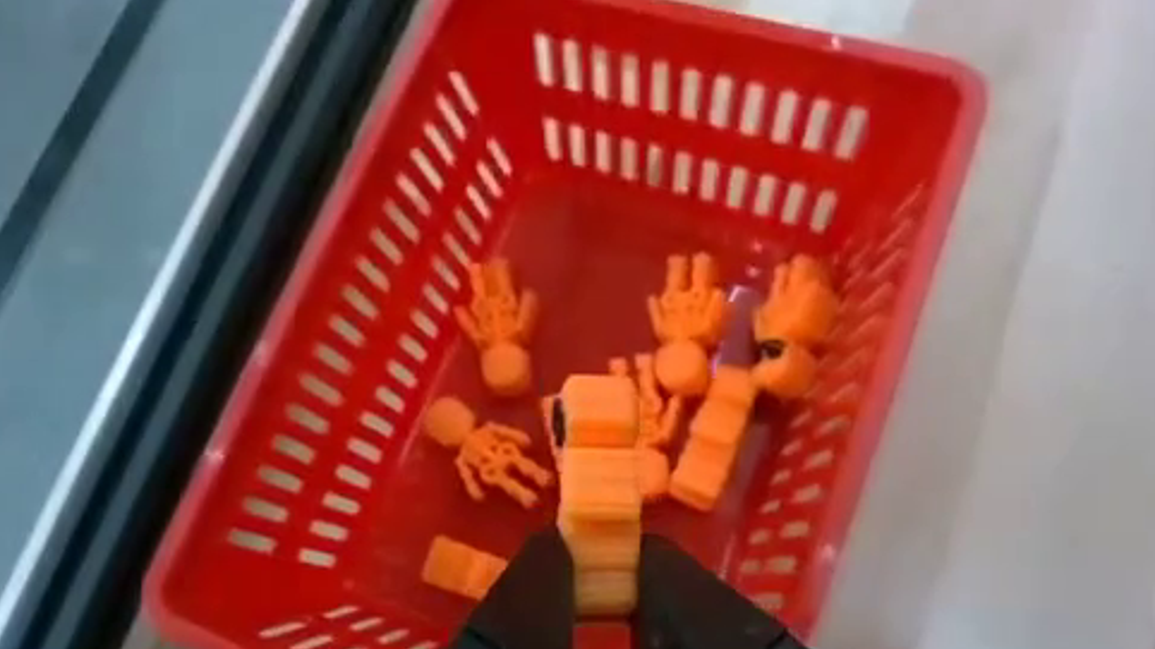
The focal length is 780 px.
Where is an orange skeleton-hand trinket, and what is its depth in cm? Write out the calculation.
Position in the image: (494, 463)
Edges: (450, 398), (529, 507)
Size in the image = √((529 − 450)² + (507 − 398)²) = 135 px
Actual size ≈ 3.2 cm
Depth = focal length × actual size ÷ size in the image = 780 × 3.2 ÷ 135 = 18.5 cm
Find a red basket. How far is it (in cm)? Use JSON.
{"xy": [612, 130], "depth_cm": 18.6}
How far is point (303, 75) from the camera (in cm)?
21.6
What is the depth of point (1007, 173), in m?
0.193
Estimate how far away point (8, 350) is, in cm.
126.5
